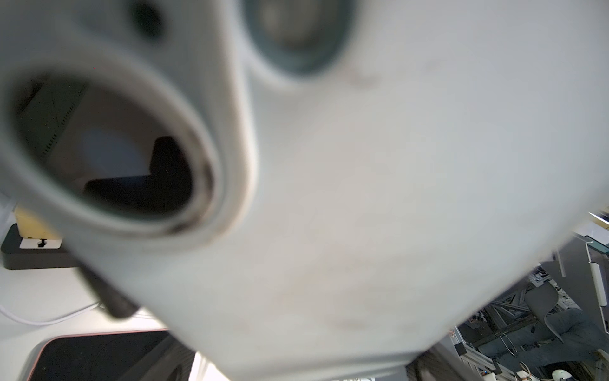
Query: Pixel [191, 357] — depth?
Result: 87 mm
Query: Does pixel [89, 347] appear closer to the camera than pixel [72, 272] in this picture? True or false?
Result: true
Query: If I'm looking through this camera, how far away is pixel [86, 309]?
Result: 264 mm
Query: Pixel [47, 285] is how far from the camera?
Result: 258 mm
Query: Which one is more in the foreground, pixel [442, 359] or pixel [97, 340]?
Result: pixel [442, 359]
